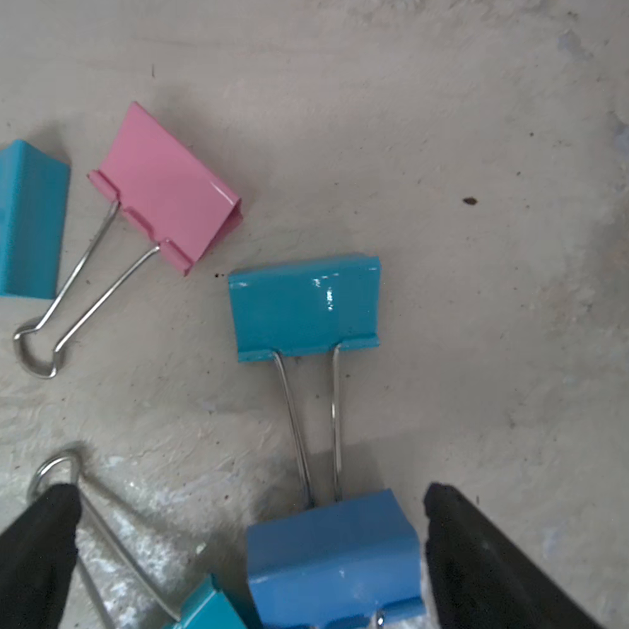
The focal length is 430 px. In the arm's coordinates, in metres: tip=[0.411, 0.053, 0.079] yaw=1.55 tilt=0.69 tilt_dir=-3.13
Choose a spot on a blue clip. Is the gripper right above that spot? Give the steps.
Blue clip: pixel (331, 552)
Spot straight below the gripper: (258, 461)
Error right in the image ≈ 0.022 m
Error up in the image ≈ -0.021 m
Image right, in the arm's axes = (cos(yaw), sin(yaw)) = (cos(1.55), sin(1.55)) = (0.021, 1.000)
Image up, in the arm's axes = (-sin(yaw), cos(yaw)) = (-1.000, 0.021)
Move = error right × image right + error up × image up = 0.022 × (0.021, 1.000) + (-0.021) × (-1.000, 0.021) = (0.021, 0.022) m
Goal = tip + move = (0.411, 0.053) + (0.021, 0.022) = (0.432, 0.075) m
Distance to move = √(0.021² + 0.022²) = 0.030 m
Lined up (within 0.02 m)? 0.030 ≥ 0.02, so no
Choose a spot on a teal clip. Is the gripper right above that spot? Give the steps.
Teal clip: pixel (305, 306)
Spot straight below the gripper: (258, 461)
Error right in the image ≈ 0.016 m
Error up in the image ≈ 0.049 m
Image right, in the arm's axes = (cos(yaw), sin(yaw)) = (cos(1.55), sin(1.55)) = (0.021, 1.000)
Image up, in the arm's axes = (-sin(yaw), cos(yaw)) = (-1.000, 0.021)
Move = error right × image right + error up × image up = 0.016 × (0.021, 1.000) + 0.049 × (-1.000, 0.021) = (-0.049, 0.017) m
Goal = tip + move = (0.411, 0.053) + (-0.049, 0.017) = (0.362, 0.070) m
Distance to move = √((-0.049)² + 0.017²) = 0.052 m
Lined up (within 0.02 m)? 0.052 ≥ 0.02, so no
